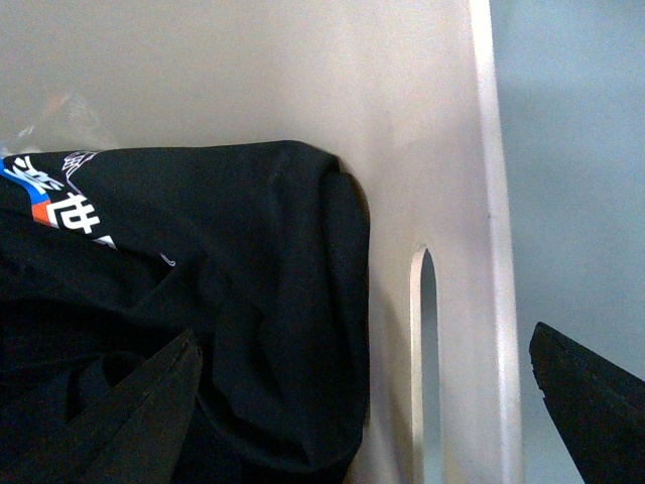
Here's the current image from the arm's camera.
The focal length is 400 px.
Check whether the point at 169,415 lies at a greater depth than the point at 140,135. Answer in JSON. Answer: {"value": false}
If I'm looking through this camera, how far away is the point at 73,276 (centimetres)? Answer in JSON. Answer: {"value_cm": 23.4}
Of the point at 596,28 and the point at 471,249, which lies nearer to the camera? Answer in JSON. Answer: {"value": "point at 471,249"}
